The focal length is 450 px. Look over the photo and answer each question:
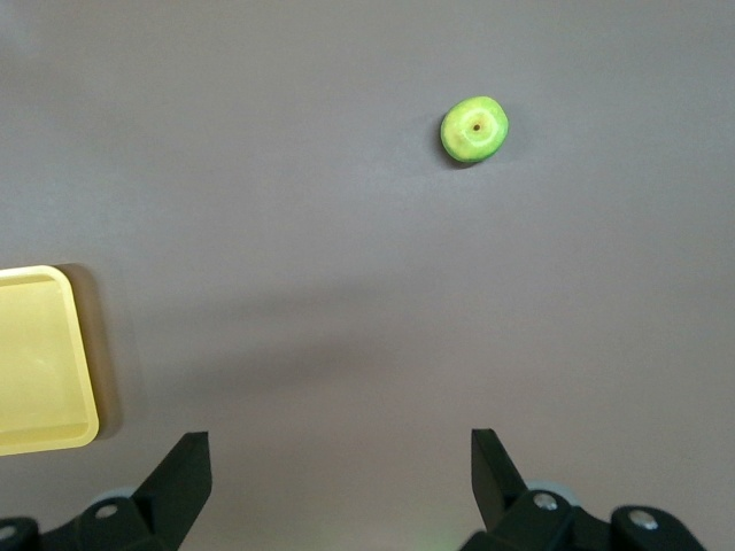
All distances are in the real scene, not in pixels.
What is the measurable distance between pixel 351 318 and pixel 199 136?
326mm

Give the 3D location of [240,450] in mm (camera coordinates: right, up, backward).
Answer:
(-194, -260, -663)

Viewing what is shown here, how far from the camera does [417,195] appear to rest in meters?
0.61

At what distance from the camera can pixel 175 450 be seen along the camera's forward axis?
0.455 feet

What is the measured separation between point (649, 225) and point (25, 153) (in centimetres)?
86.7

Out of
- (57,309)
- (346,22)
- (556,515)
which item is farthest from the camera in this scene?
(57,309)

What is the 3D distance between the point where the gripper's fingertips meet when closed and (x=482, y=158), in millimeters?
469

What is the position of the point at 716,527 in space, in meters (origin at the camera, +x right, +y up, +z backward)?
(0.524, -0.379, -0.670)

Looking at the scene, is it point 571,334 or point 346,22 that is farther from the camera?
point 571,334

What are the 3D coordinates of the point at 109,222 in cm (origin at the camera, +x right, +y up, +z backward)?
(-36.5, 7.7, -61.8)

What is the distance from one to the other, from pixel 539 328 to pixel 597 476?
250 millimetres

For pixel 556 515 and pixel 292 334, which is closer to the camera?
pixel 556 515

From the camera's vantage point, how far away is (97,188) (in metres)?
0.61

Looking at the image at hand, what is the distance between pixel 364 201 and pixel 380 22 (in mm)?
234

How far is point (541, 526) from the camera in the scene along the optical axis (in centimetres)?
9.6

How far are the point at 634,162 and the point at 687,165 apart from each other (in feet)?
0.24

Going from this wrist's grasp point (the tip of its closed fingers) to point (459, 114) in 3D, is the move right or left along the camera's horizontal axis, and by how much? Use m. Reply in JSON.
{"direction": "right", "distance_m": 0.119}

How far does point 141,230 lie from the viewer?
619 mm

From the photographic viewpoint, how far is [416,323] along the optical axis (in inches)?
24.91

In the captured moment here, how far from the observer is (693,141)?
0.59 metres

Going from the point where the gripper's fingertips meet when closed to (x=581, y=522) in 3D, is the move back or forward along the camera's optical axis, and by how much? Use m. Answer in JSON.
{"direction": "back", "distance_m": 0.062}

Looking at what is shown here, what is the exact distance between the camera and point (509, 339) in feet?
2.08

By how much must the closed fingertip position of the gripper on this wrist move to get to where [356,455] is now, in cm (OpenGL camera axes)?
(-1.0, -20.6, -49.8)

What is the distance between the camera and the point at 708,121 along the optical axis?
590 millimetres

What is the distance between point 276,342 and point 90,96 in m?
0.42

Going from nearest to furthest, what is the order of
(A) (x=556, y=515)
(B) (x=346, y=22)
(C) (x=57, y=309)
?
(A) (x=556, y=515) → (B) (x=346, y=22) → (C) (x=57, y=309)
